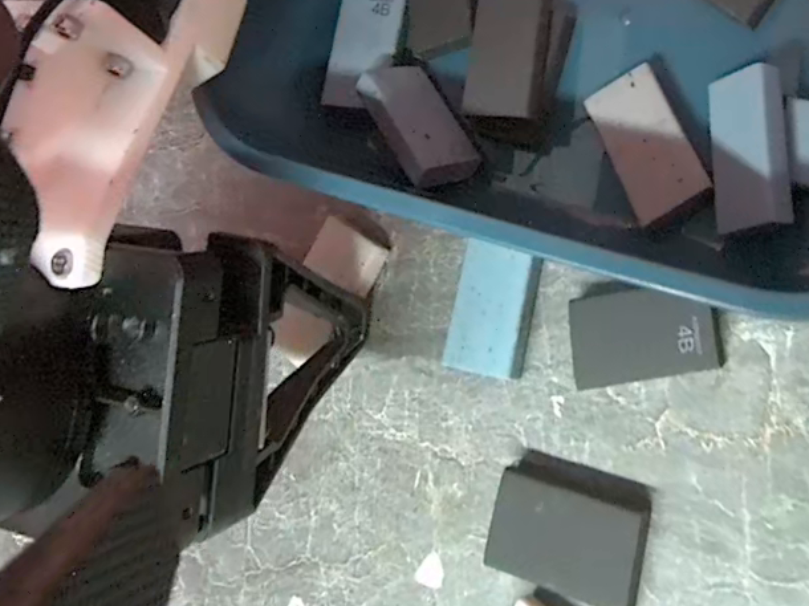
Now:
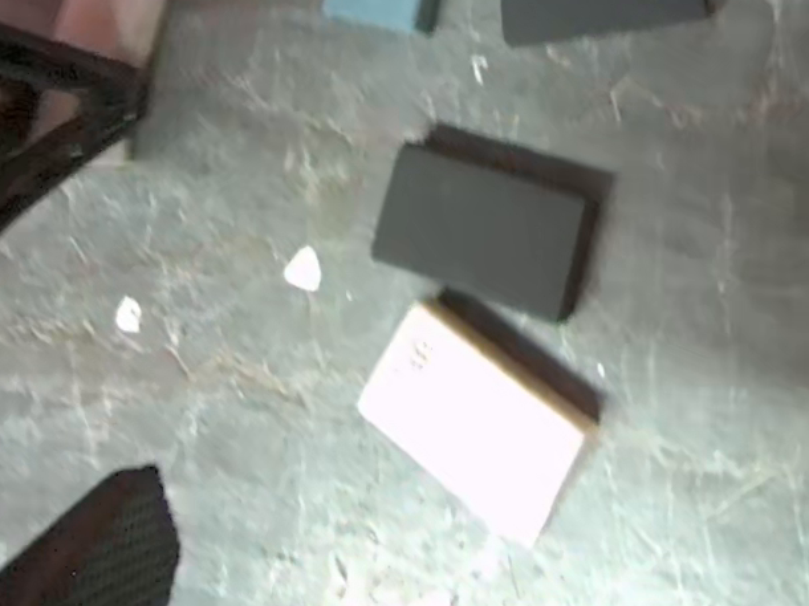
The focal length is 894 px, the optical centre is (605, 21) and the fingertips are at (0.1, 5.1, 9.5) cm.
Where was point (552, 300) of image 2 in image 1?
[620, 595]
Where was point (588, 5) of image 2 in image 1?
[635, 357]
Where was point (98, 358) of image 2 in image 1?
out of view
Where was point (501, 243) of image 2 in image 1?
[580, 549]
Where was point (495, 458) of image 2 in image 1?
out of view
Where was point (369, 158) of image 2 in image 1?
[478, 478]
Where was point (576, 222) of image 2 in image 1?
[635, 531]
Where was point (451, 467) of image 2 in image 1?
out of view
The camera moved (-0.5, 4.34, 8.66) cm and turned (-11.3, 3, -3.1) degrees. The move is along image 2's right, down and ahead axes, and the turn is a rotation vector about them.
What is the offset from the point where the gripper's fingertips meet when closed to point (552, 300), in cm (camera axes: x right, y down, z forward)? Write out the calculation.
Match in image 1: (620, 595)
Lens distortion: small, but non-square pixels can throw off triangulation
Estimated depth ≈ 18.0 cm
Right of the camera ≈ -1.1 cm
Down from the camera ≈ 5.3 cm
Offset = (right, down, depth) − fingertips = (-1.1, 5.3, 18.0) − (0.1, 5.1, 9.5) = (-1.2, 0.2, 8.5) cm
Between the fingers? no
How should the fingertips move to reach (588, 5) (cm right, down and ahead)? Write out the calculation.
Match in image 1: (635, 357)
Lens distortion: small, but non-square pixels can throw off triangulation
Estimated depth ≈ 19.1 cm
Right of the camera = (x − centre x) × depth / focal length = (588 − 605) × 19.1 / 894 = -0.4 cm
Down from the camera = (y − centre y) × depth / focal length = (5 − 21) × 19.1 / 894 = -0.3 cm
Offset = (right, down, depth) − fingertips = (-0.4, -0.3, 19.1) − (0.1, 5.1, 9.5) = (-0.5, -5.4, 9.6) cm
Between the fingers? no
